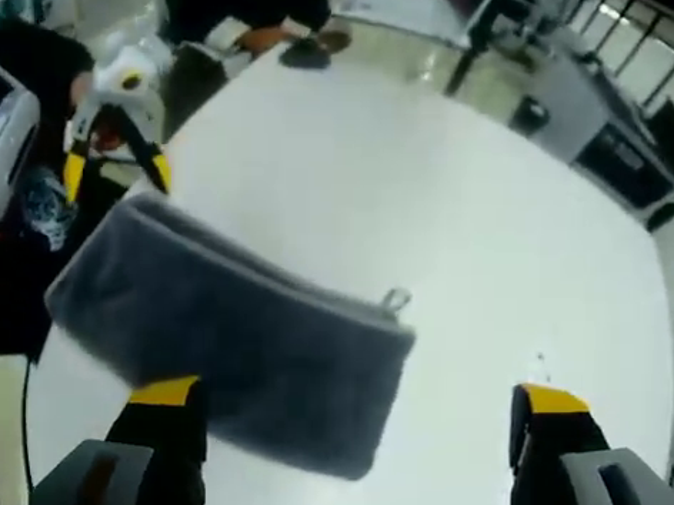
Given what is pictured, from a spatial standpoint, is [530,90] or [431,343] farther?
[530,90]

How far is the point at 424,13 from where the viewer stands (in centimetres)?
45.9

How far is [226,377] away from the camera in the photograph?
0.772 ft

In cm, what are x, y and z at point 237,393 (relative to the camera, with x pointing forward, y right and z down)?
(23.1, -8.6, 12.1)

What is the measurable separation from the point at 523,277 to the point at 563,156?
2016mm

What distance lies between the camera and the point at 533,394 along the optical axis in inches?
3.33

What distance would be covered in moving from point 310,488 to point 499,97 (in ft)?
9.003

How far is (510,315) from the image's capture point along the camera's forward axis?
1.110ft

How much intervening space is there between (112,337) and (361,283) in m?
0.270

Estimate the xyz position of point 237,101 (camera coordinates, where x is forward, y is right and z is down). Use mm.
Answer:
(427, -162, -241)

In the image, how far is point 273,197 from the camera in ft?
1.166

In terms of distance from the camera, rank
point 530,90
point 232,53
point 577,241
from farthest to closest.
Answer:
point 530,90
point 232,53
point 577,241

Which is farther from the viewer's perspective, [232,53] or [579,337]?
[232,53]

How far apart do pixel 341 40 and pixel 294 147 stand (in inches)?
21.45

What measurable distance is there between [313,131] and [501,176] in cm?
32.5

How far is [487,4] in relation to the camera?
34.7 cm

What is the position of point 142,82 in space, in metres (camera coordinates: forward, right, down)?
(0.250, -0.223, -0.191)

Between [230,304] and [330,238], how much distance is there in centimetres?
13.6

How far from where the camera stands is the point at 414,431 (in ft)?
0.856

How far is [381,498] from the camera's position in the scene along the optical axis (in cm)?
22.3

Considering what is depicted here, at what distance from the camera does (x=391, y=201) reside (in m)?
0.383

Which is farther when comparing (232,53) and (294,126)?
(232,53)

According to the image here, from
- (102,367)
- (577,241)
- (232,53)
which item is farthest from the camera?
(232,53)
